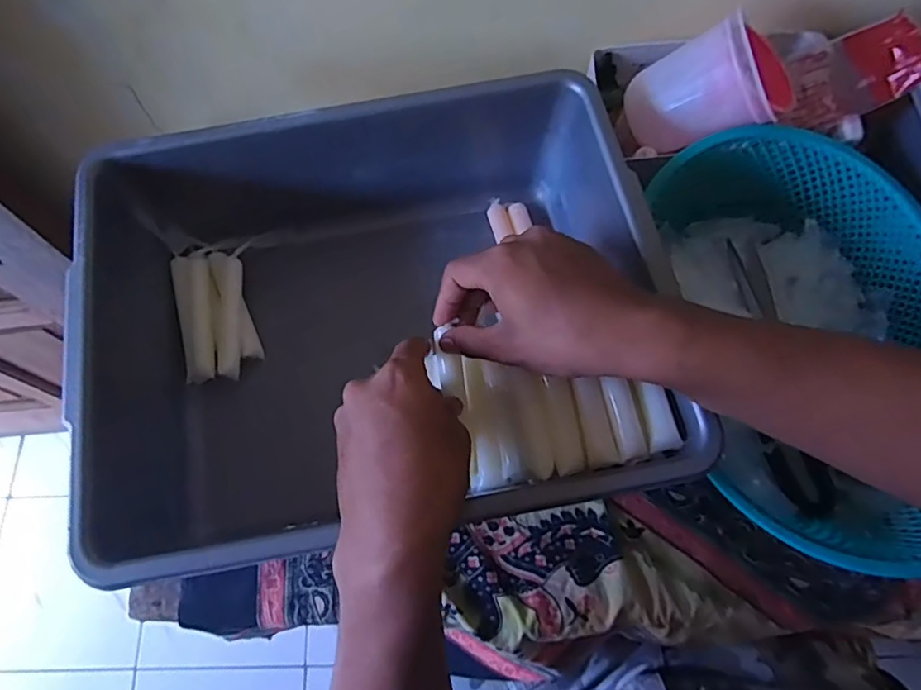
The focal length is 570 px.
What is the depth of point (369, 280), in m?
0.365
